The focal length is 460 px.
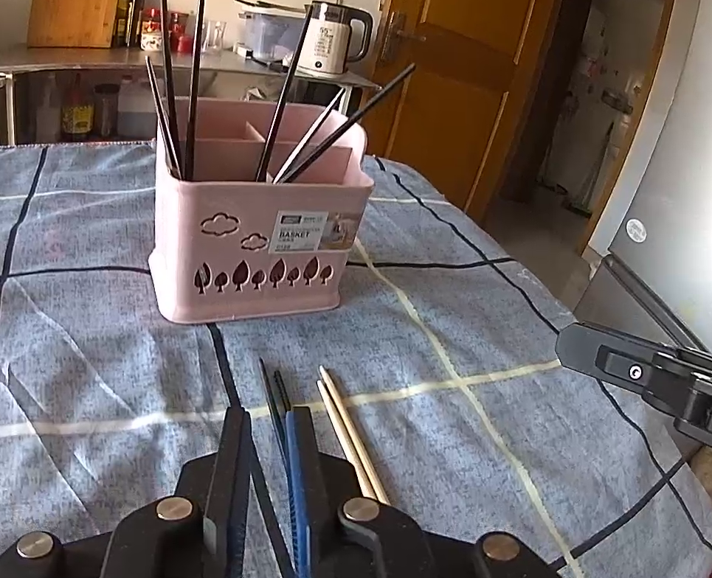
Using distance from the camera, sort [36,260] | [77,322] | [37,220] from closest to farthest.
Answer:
[77,322], [36,260], [37,220]

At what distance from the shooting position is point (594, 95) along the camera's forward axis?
318.1cm

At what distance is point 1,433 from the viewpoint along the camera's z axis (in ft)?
0.606

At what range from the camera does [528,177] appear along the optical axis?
129.07 inches

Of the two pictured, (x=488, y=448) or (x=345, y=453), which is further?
(x=488, y=448)

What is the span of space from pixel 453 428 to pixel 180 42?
1.508 meters

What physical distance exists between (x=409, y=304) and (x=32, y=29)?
1.554m

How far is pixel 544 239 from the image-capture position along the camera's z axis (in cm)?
284.0

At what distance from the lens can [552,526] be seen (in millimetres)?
250

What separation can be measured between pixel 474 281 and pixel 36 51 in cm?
144.5

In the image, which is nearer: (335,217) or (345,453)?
(345,453)

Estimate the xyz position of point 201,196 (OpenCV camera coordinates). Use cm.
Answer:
(-9.3, -5.7, 26.1)

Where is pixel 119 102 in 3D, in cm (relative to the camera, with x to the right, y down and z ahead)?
(-77.8, -65.4, 130.0)

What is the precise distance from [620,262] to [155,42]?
1506 mm

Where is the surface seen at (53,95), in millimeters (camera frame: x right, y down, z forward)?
(-965, -665, 1156)

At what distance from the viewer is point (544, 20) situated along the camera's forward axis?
5.132ft

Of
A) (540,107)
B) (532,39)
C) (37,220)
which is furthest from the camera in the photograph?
(540,107)

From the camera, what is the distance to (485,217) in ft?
6.969

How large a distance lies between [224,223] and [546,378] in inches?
11.66

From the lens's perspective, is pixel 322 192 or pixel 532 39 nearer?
pixel 322 192

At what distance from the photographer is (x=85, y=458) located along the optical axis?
197 mm

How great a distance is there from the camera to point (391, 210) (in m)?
0.569

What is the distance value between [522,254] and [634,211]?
1621 millimetres
